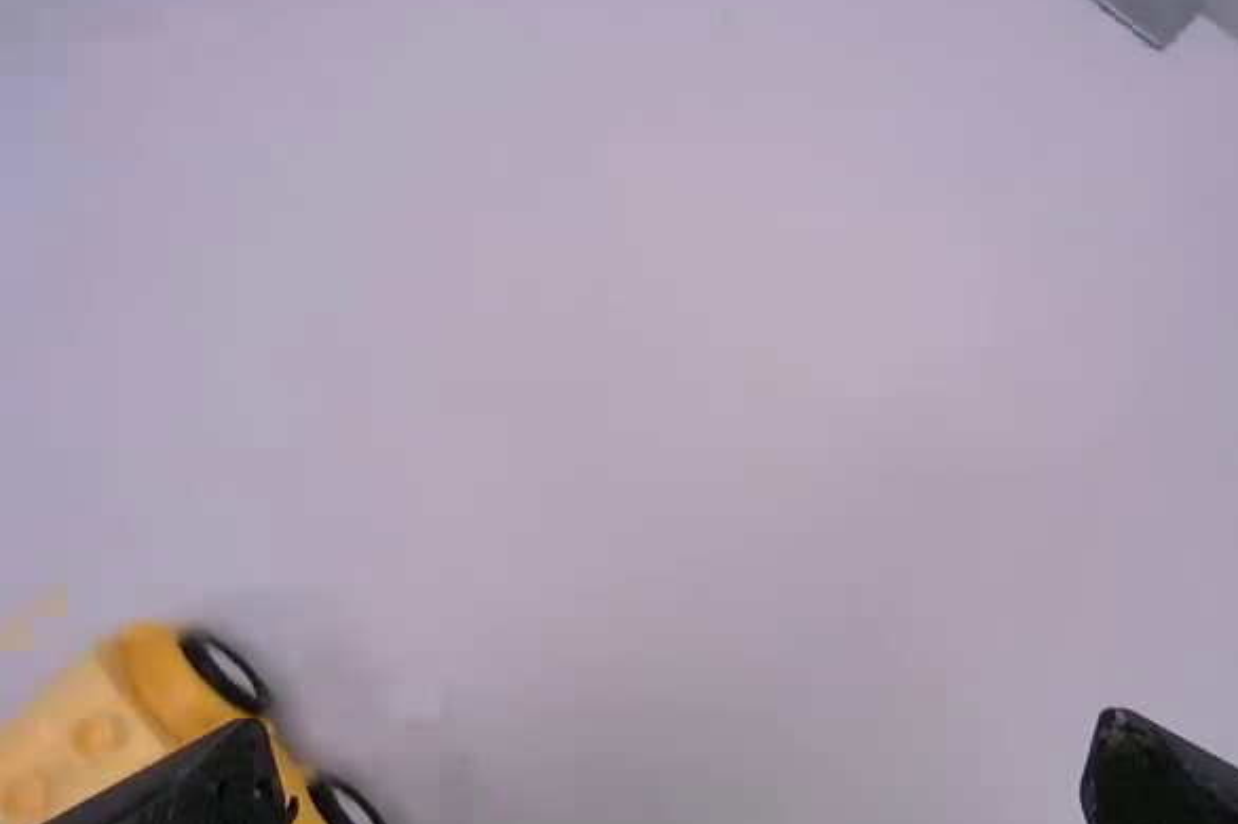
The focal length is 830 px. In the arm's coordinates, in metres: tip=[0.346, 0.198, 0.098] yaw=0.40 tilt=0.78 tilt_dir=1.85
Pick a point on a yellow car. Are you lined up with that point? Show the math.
Yellow car: pixel (157, 685)
Going straight down, the gripper lands at: (629, 747)
Gap right in the image ≈ -0.107 m
Gap up in the image ≈ 0.014 m
Image right, in the arm's axes = (cos(yaw), sin(yaw)) = (cos(0.40), sin(0.40)) = (0.921, 0.389)
Image up, in the arm's axes = (-sin(yaw), cos(yaw)) = (-0.389, 0.921)
Move = gap right × image right + gap up × image up = -0.107 × (0.921, 0.389) + 0.014 × (-0.389, 0.921) = (-0.104, -0.029) m
Target = tip + move = (0.346, 0.198) + (-0.104, -0.029) = (0.242, 0.169) m
Distance to move = √((-0.104)² + (-0.029)²) = 0.108 m
Lined up (within 0.02 m)? 0.108 ≥ 0.02, so no
